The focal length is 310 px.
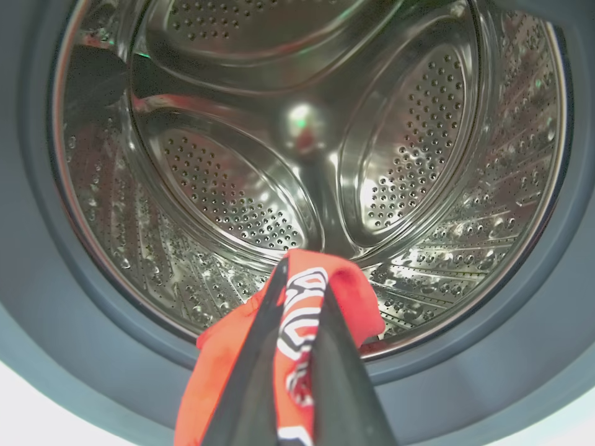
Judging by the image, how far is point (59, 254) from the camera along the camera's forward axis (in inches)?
6.74

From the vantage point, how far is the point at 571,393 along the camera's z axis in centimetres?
14.6

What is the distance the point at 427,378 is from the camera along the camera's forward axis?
21.4 cm

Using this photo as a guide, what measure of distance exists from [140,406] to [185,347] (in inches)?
2.09

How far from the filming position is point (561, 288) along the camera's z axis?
15.4cm

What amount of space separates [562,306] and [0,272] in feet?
0.904

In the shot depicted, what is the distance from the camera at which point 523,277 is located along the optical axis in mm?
179

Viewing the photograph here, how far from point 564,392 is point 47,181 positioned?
0.288 metres

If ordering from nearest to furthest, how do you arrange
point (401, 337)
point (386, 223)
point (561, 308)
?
point (561, 308) < point (401, 337) < point (386, 223)

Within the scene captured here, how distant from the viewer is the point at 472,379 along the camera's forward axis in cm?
19.1

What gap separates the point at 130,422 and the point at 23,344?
0.078 m

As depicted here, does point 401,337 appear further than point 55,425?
Yes

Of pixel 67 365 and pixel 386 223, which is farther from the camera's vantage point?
pixel 386 223

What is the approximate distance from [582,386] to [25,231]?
28.6 cm

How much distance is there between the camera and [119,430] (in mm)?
179

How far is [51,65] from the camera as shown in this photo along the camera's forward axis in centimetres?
13.0

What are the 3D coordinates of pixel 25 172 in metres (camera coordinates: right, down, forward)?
(-0.131, -0.024, 0.140)

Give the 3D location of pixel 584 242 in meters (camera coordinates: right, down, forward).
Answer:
(0.139, 0.010, 0.142)

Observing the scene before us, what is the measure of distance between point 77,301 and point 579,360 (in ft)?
0.894

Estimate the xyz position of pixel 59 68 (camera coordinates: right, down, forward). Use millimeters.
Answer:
(-112, -73, 136)

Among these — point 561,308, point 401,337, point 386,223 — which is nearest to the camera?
point 561,308

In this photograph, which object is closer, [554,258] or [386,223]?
[554,258]

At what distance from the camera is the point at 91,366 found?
17.6cm
